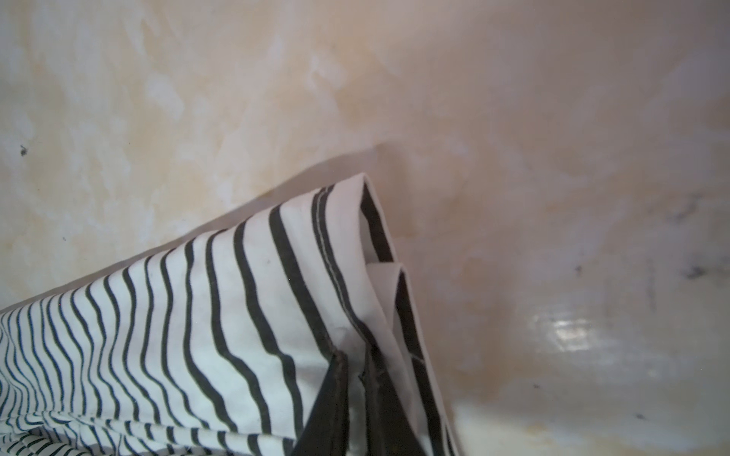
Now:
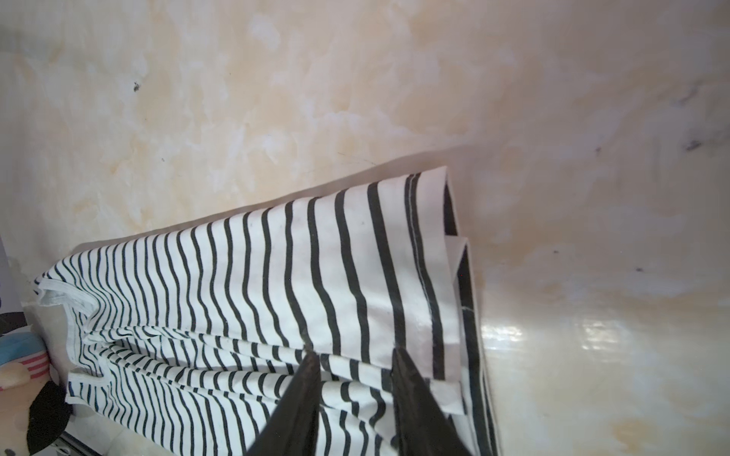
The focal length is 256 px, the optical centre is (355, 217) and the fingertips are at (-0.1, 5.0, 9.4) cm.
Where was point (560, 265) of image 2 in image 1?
[543, 402]
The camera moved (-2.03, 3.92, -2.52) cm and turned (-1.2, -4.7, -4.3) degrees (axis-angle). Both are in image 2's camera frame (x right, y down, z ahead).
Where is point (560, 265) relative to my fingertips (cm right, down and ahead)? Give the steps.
Match in image 1: (543, 402)
Lens distortion: small
Without the rotation = (543, 402) rotated by (1.2, 4.7, 4.3) degrees = (559, 420)
Shift in y = 420 − 265 = 155 px
Pixels from centre = 420 − 217 = 203 px
Depth = (focal length × move down − pixels from centre × move ahead) / shift = (256 × 3.92 − 203 × (-2.52)) / 155 = (1003.52 − (-511.56)) / 155 = 1515.08 / 155 = 9.8 cm
Right of the camera ≈ 7.9 cm
Down from the camera ≈ 1.7 cm
Offset = (right, down, depth) − fingertips = (7.9, 1.7, 9.8) − (-0.1, 5.0, 9.4) = (8.0, -3.3, 0.4) cm
Is that point where the fingertips would close? no
